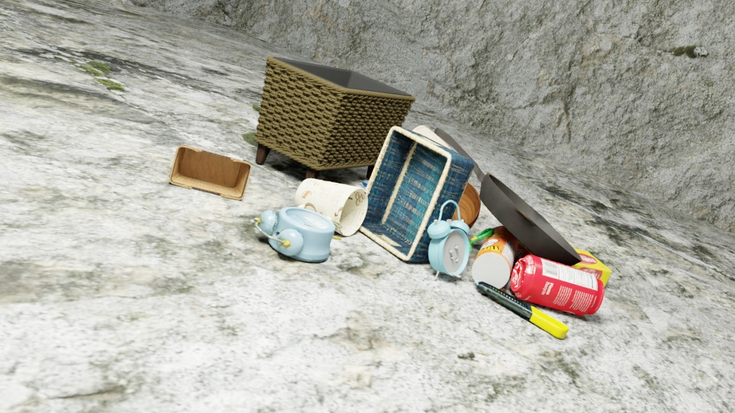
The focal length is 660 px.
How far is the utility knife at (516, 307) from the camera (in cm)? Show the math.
Opposite edges: (476, 283), (566, 334)
Actual span parallel to the image plane: about 15.9 cm
Span in pixels = sqrt((566 - 476)^2 + (334 - 283)^2) = 103 px
Distance = focal length * actual span / span in pixels = 660 * 15.9 / 103 = 101.9 cm
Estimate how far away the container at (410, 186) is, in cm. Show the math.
Opposite edges: (435, 142), (386, 249)
Actual span parallel to the image plane: about 19.4 cm
Span in pixels = sqrt((435 - 386)^2 + (249 - 142)^2) = 118 px
Distance = focal length * actual span / span in pixels = 660 * 19.4 / 118 = 108.5 cm
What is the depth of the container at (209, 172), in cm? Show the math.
Opposite edges: (173, 163), (247, 182)
Actual span parallel to the image plane: about 12.1 cm
Span in pixels = sqrt((247 - 173)^2 + (182 - 163)^2) = 76 px
Distance = focal length * actual span / span in pixels = 660 * 12.1 / 76 = 105.1 cm
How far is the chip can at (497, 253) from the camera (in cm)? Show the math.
Opposite edges: (498, 226), (498, 288)
Actual span parallel to the image plane: about 10.9 cm
Span in pixels = 288 - 226 = 62 px
Distance = focal length * actual span / span in pixels = 660 * 10.9 / 62 = 116.0 cm
